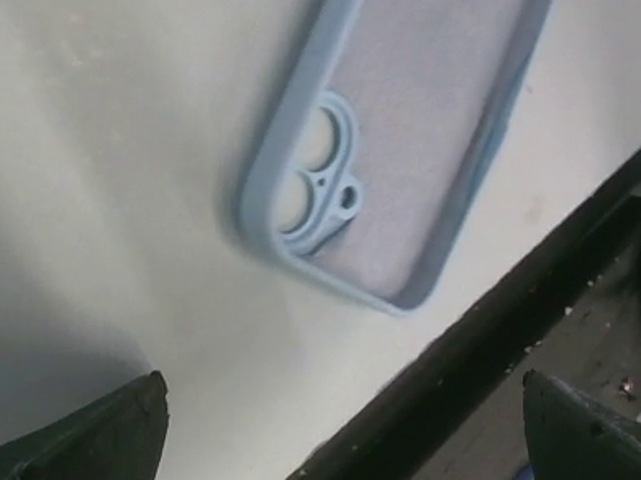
Next, the distance between the black rail at (x=471, y=397) and the blue case at (x=413, y=100). Report lengths in millimetres.
Answer: 119 mm
In this picture, how far from the camera is the black rail at (x=471, y=397) in millimetres?
Answer: 246 mm
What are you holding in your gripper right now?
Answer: Nothing, the gripper is empty.
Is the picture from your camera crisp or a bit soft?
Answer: The picture is a bit soft and blurry.
If you stretched a string from the point at (x=468, y=452) straight to the point at (x=440, y=469), how long would it be in millimetres?
Answer: 16 mm
Is it the point at (x=440, y=469) or the blue case at (x=413, y=100) that's farther from the camera?
Answer: the point at (x=440, y=469)
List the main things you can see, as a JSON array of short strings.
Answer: ["light blue phone case", "pale tabletop", "black table edge or rail", "dark gripper fingers"]
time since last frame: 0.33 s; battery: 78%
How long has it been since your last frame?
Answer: 0.33 s
